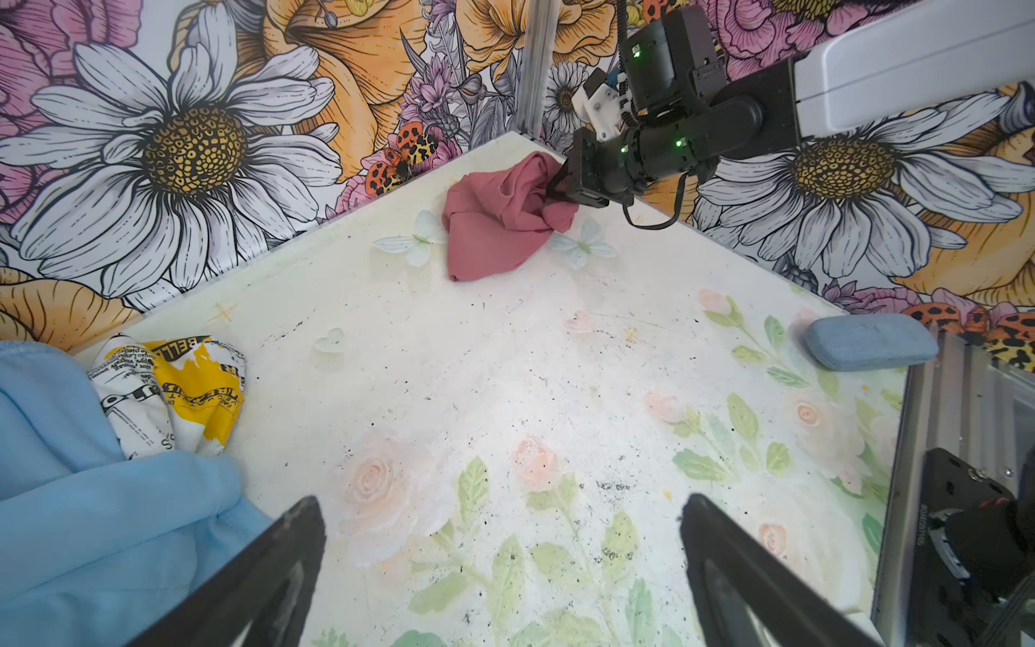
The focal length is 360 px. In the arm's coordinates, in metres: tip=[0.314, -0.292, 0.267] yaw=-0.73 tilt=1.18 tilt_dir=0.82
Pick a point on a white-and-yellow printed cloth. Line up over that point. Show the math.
White-and-yellow printed cloth: at (174, 392)
Going straight down, the gripper lands at: (481, 605)
Offset right in the image ~ -0.264 m
Offset up in the image ~ 0.130 m
Image right, in the arm's axes = (cos(yaw), sin(yaw)) = (cos(-0.73), sin(-0.73)) = (0.745, -0.667)
Image up, in the arm's axes = (-sin(yaw), cos(yaw)) = (0.667, 0.745)
Move = offset right * image right + offset up * image up = -0.264 * (0.745, -0.667) + 0.130 * (0.667, 0.745) = (-0.110, 0.273) m
New position = tip + move = (0.314, -0.292) + (-0.110, 0.273) = (0.204, -0.019) m
Length of the move = sqrt((-0.110)**2 + 0.273**2) = 0.294 m
Lined up before the move (within 0.02 m)? 0.294 >= 0.02, so no
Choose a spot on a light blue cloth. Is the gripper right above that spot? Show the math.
Light blue cloth: at (84, 504)
Going straight down, the gripper lands at: (481, 605)
Offset right in the image ~ -0.245 m
Offset up in the image ~ 0.040 m
Image right, in the arm's axes = (cos(yaw), sin(yaw)) = (cos(-0.73), sin(-0.73)) = (0.745, -0.667)
Image up, in the arm's axes = (-sin(yaw), cos(yaw)) = (0.667, 0.745)
Move = offset right * image right + offset up * image up = -0.245 * (0.745, -0.667) + 0.040 * (0.667, 0.745) = (-0.156, 0.193) m
New position = tip + move = (0.314, -0.292) + (-0.156, 0.193) = (0.158, -0.099) m
Length of the move = sqrt((-0.156)**2 + 0.193**2) = 0.248 m
Lined up (within 0.02 m)? 0.248 >= 0.02, so no
